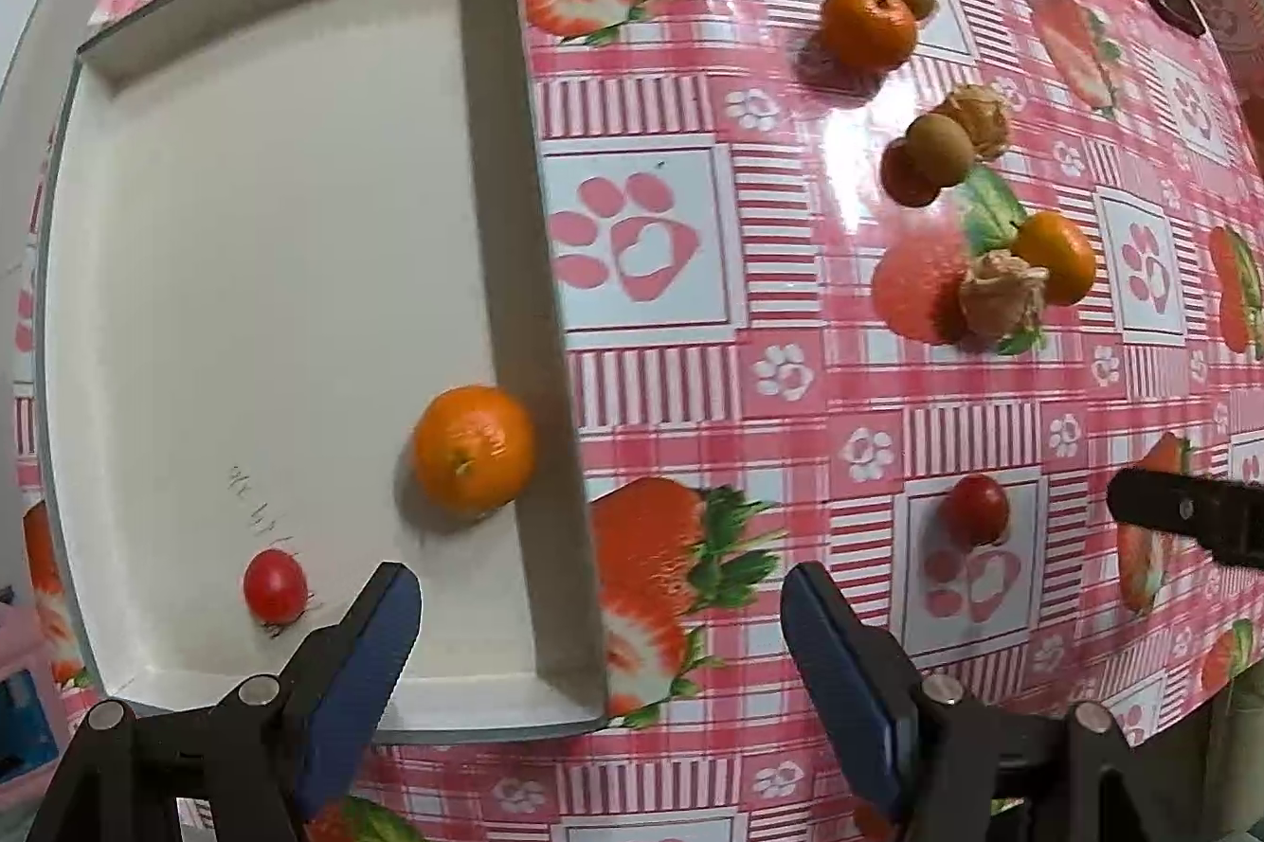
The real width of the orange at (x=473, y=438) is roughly 34 mm.
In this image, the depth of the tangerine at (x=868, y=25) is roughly 155 mm.
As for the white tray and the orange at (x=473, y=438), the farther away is the white tray.
